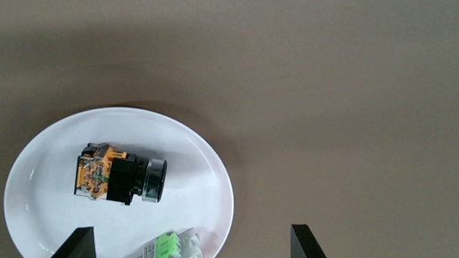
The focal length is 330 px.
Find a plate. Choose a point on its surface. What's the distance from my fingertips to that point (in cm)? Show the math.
Where the fingertips would meet: pixel (192, 231), depth ≈ 16.4 cm
Plate: pixel (43, 211), depth ≈ 28.3 cm
Forward = object depth - fingertip depth = 28.3 - 16.4 = 11.9 cm
Right of the fingertips ≈ -13.6 cm
Down from the fingertips ≈ 2.7 cm
Distance = √(forward² + right² + down²) = √(11.9² + (-13.6)² + 2.7²) = 18.3 cm
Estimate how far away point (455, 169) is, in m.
0.32
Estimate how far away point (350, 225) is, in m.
0.33
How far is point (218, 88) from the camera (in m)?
0.27
